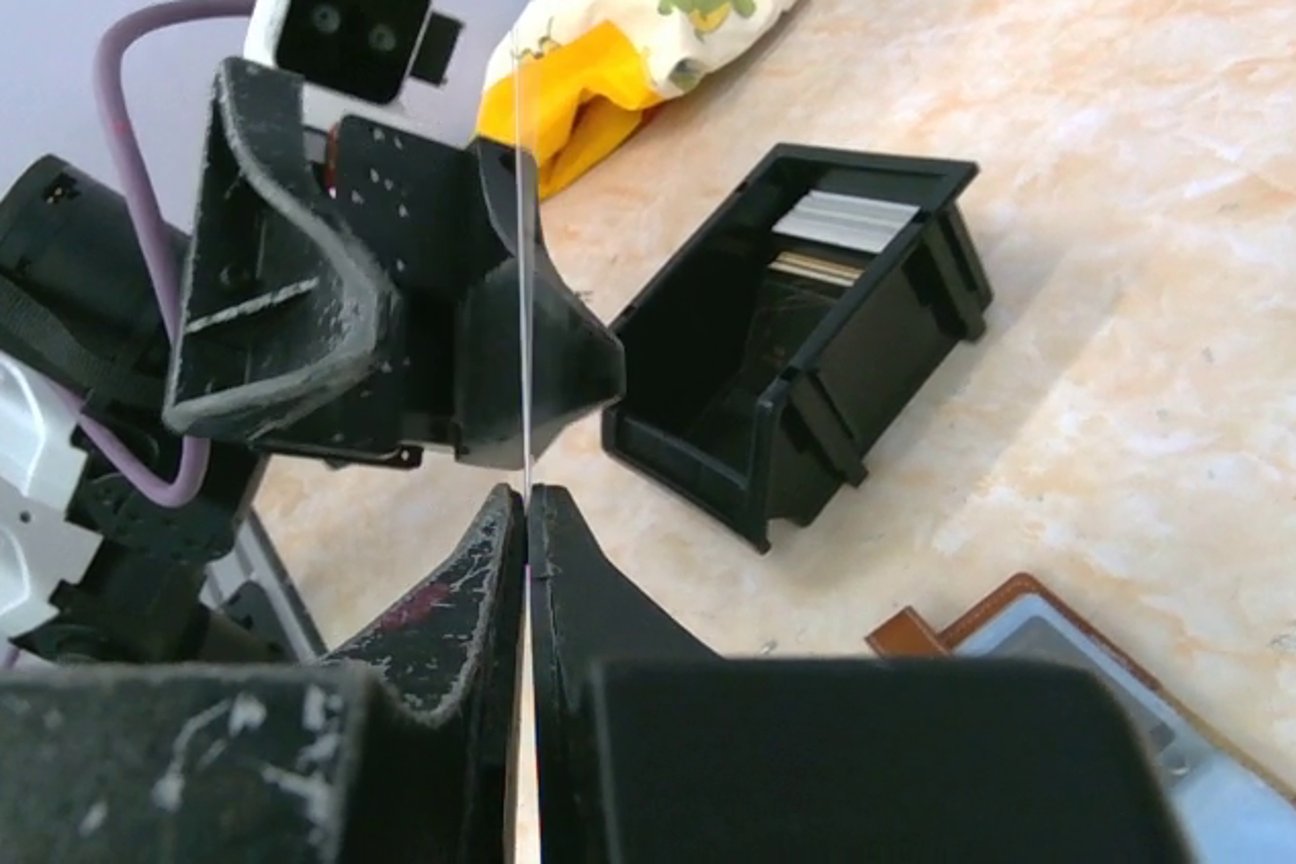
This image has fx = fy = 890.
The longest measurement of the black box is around 186 millimetres.
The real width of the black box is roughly 131 millimetres.
